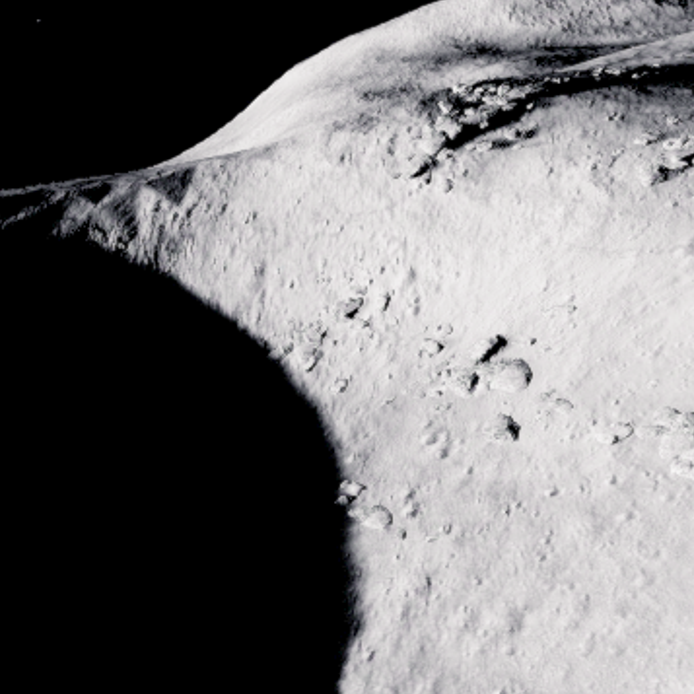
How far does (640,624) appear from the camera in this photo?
13.5m

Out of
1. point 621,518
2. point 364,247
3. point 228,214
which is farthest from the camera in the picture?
point 228,214

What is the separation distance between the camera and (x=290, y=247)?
130ft

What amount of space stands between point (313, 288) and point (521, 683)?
26469 millimetres

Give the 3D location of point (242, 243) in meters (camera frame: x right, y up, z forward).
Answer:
(-7.07, 6.64, 41.27)

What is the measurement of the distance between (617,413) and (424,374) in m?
8.94

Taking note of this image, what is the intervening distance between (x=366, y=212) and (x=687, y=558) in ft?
92.1

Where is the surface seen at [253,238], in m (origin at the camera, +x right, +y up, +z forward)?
(-6.30, 6.99, 41.30)

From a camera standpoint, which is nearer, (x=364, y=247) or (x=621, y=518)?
(x=621, y=518)

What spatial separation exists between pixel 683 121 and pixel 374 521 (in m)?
26.7

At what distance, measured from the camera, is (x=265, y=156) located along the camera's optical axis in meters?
47.5

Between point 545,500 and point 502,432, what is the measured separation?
419 cm

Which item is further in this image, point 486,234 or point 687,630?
point 486,234

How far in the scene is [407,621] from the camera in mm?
16220

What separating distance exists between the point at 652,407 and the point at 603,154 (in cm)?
1848

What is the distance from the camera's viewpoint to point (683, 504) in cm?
1630

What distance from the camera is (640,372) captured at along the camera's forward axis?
22313 mm

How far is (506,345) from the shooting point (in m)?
27.3

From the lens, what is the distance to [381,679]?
14457 mm

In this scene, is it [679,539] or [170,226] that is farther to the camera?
[170,226]

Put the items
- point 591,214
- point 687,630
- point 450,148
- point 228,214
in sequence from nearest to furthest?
point 687,630 < point 591,214 < point 450,148 < point 228,214

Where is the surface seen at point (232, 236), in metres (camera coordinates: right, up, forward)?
(-7.85, 7.28, 41.99)

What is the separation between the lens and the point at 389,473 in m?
23.4
